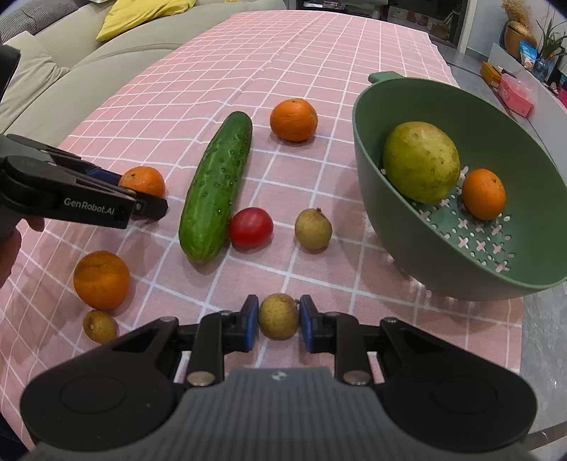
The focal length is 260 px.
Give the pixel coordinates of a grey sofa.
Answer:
(71, 71)

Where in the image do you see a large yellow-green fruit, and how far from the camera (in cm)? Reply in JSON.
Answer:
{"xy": [420, 161], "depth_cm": 16.8}

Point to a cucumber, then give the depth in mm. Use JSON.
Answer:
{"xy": [218, 184], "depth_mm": 184}

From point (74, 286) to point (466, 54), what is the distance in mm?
3199

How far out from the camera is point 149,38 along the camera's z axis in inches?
23.78

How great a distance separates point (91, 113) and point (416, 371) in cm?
54.5

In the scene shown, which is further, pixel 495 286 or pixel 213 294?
pixel 213 294

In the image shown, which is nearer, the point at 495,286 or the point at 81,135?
the point at 495,286

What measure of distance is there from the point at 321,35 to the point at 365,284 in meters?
0.575

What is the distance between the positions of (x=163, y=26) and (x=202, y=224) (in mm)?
970

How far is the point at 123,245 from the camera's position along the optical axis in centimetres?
20.1

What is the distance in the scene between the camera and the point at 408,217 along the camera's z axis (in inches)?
4.47

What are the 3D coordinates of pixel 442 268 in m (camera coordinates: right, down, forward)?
(0.082, 0.015, 0.116)

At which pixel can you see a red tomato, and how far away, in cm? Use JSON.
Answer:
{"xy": [251, 228], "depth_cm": 18.0}

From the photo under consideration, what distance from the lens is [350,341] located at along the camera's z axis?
7.8 centimetres

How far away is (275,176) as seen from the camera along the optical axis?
23.1cm

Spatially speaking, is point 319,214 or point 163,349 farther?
point 319,214

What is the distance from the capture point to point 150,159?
257 mm

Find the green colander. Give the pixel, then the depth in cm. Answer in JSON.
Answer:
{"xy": [443, 255], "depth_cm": 10.7}

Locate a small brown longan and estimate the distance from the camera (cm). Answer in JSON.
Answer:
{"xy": [278, 316], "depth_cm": 13.7}

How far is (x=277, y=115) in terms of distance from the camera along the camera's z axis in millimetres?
236

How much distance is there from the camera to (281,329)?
13.7 centimetres

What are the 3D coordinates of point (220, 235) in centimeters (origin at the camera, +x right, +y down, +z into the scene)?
(-3.9, -0.2, 17.4)
